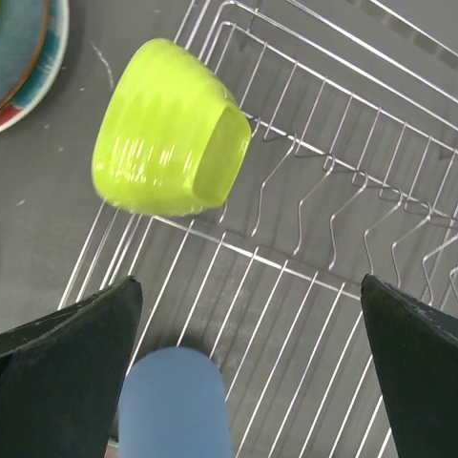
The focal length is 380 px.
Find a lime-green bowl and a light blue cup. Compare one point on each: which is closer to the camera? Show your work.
Lime-green bowl: at (172, 143), depth: about 19.0 cm
Light blue cup: at (172, 407), depth: about 24.1 cm
Depths: 19.0 < 24.1
Answer: lime-green bowl
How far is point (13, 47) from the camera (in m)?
0.264
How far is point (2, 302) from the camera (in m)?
0.306
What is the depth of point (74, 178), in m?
0.312
